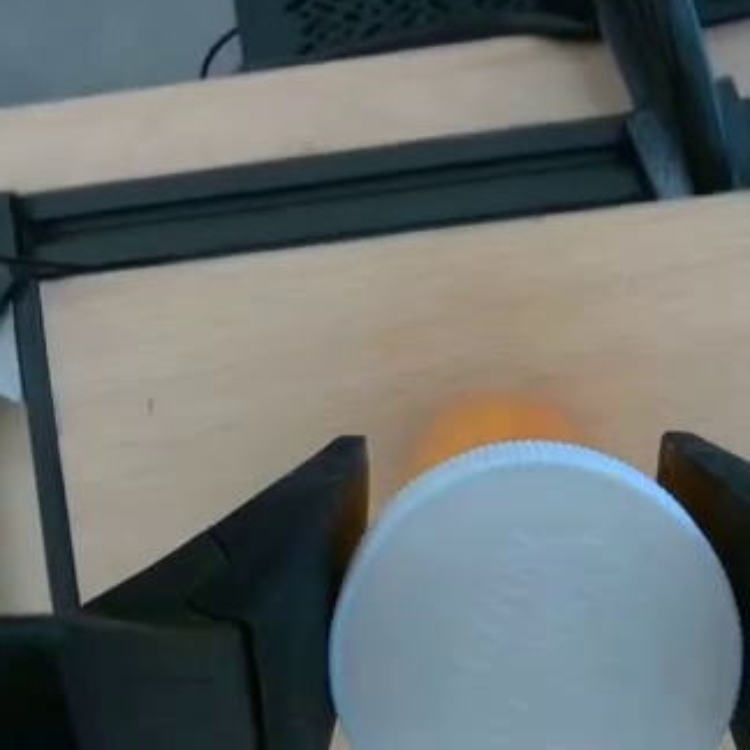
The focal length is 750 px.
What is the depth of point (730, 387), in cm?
14.1
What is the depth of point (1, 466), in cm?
20.0
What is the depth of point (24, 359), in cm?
17.6
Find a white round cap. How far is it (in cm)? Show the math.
Location: (535, 621)
Endpoints: (341, 596), (732, 596)
Apparent span = 732 - 341 = 391 px
Real span ≈ 4.1 cm
Depth = focal length · real span / apparent span = 750 · 4.1 / 391 = 7.9 cm
